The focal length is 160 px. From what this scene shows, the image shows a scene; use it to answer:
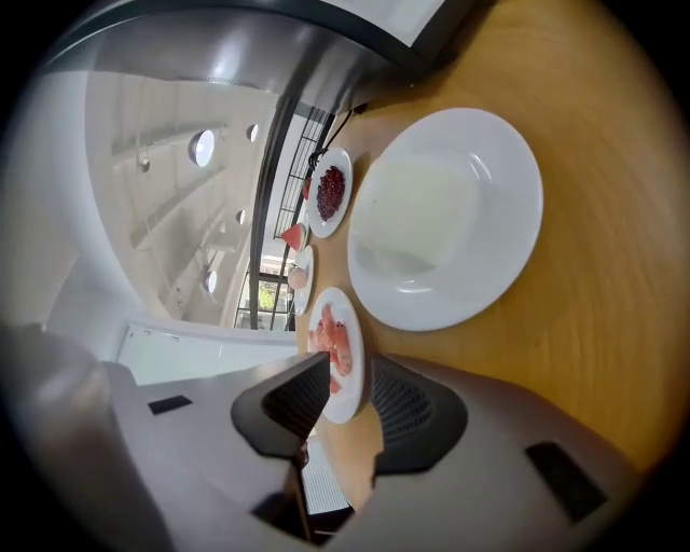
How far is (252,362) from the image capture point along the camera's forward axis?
1252 mm

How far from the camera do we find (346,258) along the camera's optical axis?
186 millimetres

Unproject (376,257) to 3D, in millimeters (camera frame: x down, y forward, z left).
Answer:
(-13, 118, -20)

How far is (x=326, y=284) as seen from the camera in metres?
0.23

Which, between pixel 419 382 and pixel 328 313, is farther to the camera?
pixel 328 313

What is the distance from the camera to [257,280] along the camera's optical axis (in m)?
1.14

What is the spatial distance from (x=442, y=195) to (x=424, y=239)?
0.03 m

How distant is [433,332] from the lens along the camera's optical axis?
7.8 centimetres

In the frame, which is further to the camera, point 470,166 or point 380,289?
point 380,289

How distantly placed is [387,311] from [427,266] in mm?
38

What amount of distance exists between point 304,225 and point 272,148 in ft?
1.68

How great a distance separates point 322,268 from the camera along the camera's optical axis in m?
0.26

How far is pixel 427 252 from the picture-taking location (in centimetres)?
8.1

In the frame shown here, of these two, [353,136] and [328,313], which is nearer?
[328,313]

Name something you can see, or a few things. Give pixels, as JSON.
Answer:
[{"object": "round wooden worktop", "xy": [604, 325]}, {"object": "pale white mound", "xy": [416, 212]}]

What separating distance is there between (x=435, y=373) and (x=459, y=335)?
0.070 feet

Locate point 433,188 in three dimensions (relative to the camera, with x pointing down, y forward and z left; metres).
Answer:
(-0.050, 0.080, -0.048)

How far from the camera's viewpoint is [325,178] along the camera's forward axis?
0.24 meters
